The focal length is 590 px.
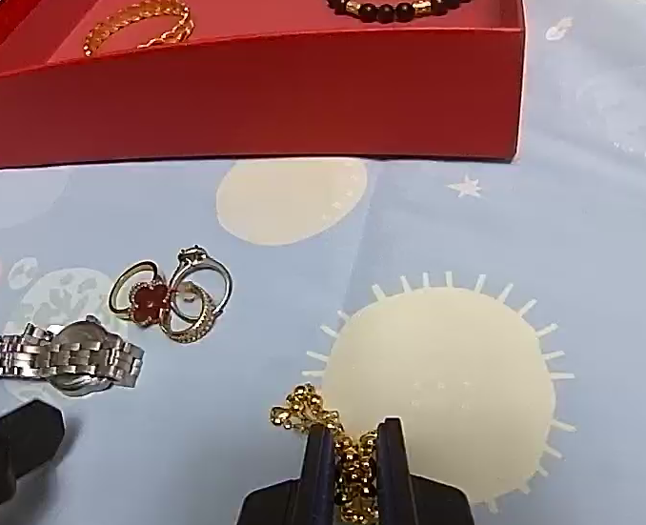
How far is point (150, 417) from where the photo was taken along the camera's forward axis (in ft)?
0.501

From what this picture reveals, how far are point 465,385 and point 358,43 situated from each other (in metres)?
0.097

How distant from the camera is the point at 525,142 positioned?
7.43 inches

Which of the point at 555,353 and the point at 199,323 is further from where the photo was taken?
the point at 199,323

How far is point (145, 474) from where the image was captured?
143 millimetres

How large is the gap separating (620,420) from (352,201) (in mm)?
104

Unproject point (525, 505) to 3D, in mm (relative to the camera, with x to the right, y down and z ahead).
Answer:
(47, 56, 122)

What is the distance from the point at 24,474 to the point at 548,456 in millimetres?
133

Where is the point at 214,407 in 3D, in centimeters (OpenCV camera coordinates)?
(-2.9, 3.8, 15.2)

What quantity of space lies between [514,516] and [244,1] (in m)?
0.263

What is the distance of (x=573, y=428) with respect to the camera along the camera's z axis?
13.1 centimetres

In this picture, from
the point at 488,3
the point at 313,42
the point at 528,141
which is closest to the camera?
the point at 313,42

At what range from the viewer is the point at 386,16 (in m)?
0.240

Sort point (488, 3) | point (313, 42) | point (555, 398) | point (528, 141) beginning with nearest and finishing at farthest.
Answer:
point (555, 398)
point (313, 42)
point (528, 141)
point (488, 3)

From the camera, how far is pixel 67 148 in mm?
215

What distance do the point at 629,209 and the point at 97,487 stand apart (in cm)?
17.7

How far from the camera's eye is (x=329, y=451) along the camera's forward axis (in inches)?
4.42

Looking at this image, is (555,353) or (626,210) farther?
(626,210)

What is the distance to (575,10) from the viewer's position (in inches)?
8.97

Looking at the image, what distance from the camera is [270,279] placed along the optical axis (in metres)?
0.173

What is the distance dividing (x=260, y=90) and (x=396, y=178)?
0.171ft

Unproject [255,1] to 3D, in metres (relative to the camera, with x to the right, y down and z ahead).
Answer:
(-0.035, -0.133, 0.277)

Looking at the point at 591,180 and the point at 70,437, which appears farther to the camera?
the point at 591,180
